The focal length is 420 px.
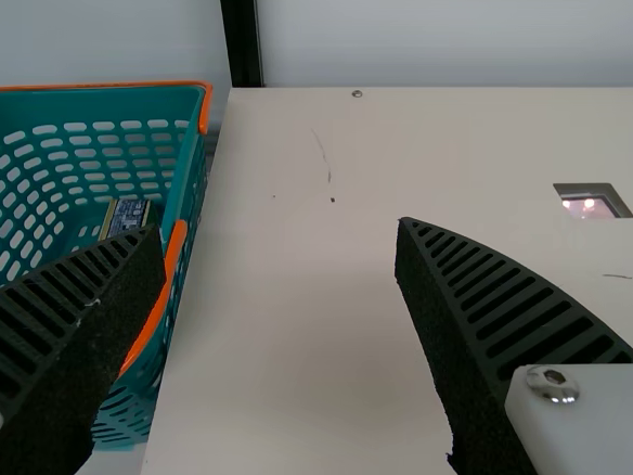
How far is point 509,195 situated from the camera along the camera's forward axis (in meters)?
0.416

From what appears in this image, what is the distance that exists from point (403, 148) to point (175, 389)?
32.7cm

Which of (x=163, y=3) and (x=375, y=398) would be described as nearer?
(x=375, y=398)

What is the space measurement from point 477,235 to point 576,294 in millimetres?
90

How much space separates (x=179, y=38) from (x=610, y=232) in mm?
525

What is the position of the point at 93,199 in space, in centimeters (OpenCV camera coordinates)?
(-28.1, -4.9, 52.6)

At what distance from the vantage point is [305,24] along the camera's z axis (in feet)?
1.709

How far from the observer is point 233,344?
316mm

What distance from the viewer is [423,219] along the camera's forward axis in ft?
1.299

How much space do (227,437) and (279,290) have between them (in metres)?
0.117

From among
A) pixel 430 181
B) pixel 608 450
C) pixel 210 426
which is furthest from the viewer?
pixel 430 181

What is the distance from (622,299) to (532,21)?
1.196 feet

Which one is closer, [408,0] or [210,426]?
[210,426]

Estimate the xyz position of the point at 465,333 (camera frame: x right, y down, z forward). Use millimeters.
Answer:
(31, 20, 87)

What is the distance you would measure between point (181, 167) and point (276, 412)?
7.89 inches

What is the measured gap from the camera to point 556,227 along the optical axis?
1.281 feet

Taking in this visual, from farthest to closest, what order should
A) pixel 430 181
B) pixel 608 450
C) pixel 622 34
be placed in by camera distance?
pixel 622 34 > pixel 430 181 > pixel 608 450

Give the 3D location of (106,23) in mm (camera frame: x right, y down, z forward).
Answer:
(-261, -267, 515)

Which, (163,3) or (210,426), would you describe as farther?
(163,3)

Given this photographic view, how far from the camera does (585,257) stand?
368 millimetres

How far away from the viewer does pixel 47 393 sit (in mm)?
76

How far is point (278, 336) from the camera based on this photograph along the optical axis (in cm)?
32.0

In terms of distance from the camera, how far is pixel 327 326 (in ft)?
1.067
